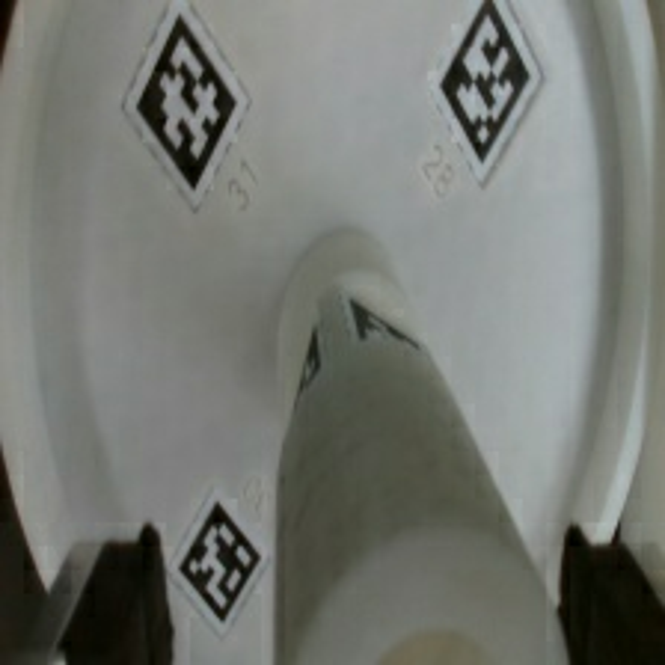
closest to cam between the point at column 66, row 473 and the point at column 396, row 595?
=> Of the point at column 66, row 473 and the point at column 396, row 595, the one in front from the camera's view is the point at column 396, row 595.
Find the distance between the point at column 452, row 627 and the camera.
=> From the lens, the point at column 452, row 627 is about 6.2 cm away.
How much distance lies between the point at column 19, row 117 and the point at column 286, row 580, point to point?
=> The straight-line distance between the point at column 19, row 117 and the point at column 286, row 580 is 10.7 cm.
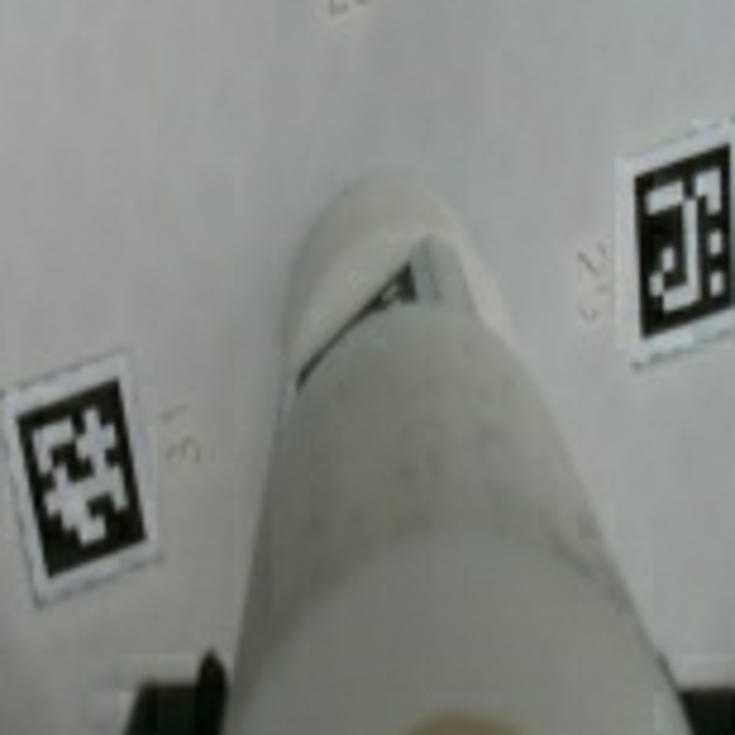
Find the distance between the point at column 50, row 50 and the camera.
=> From the lens, the point at column 50, row 50 is about 14.1 cm away.
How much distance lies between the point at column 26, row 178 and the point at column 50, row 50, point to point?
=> The straight-line distance between the point at column 26, row 178 and the point at column 50, row 50 is 1.5 cm.
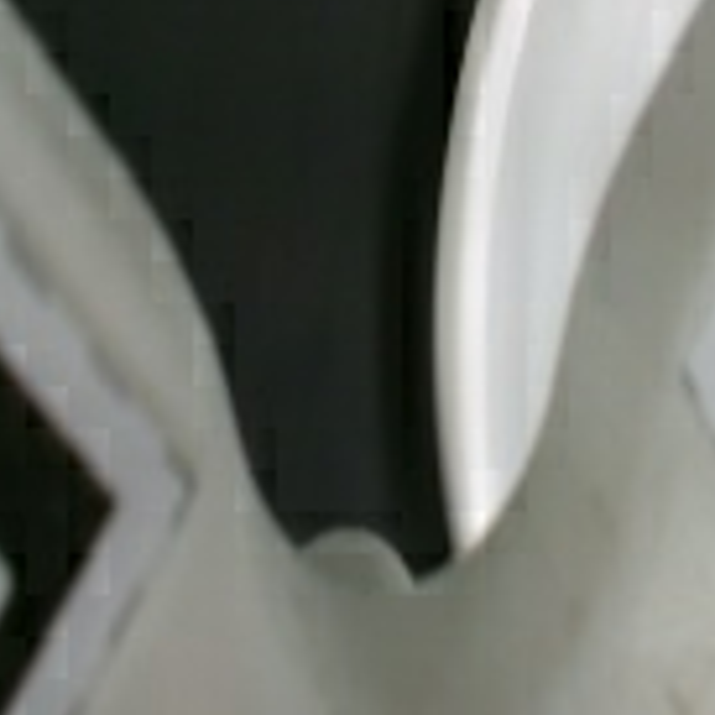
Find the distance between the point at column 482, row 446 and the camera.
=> From the lens, the point at column 482, row 446 is about 17.9 cm away.
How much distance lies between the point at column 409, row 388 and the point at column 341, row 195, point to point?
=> The straight-line distance between the point at column 409, row 388 and the point at column 341, row 195 is 2.9 cm.
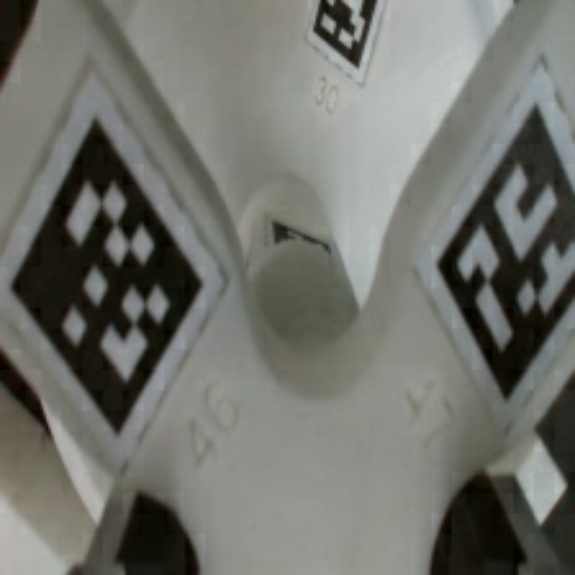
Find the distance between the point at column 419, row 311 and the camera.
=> From the lens, the point at column 419, row 311 is about 6.2 cm away.
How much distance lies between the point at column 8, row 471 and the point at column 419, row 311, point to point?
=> The straight-line distance between the point at column 8, row 471 and the point at column 419, row 311 is 16.9 cm.
